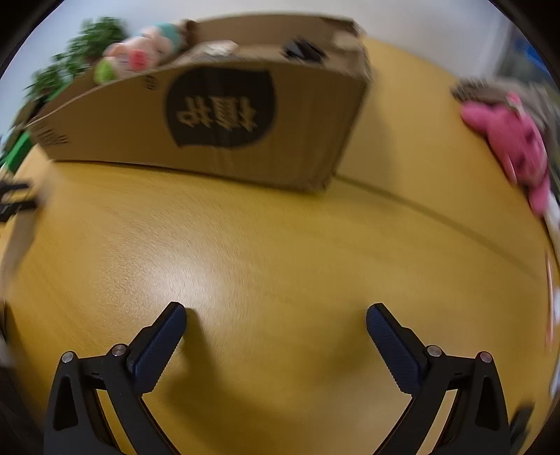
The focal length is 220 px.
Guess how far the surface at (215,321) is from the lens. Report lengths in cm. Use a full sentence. The distance between the lens and the surface at (215,321) is 11 centimetres.
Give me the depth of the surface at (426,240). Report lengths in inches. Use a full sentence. The surface at (426,240) is at a depth of 5 inches.
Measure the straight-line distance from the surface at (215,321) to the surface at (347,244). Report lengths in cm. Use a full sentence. The actual distance between the surface at (215,321) and the surface at (347,244) is close to 9 centimetres.
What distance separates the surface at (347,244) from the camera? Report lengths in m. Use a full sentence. The z-distance from the camera to the surface at (347,244) is 0.12 metres.
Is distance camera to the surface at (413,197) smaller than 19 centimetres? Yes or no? yes
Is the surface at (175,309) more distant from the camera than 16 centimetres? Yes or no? no
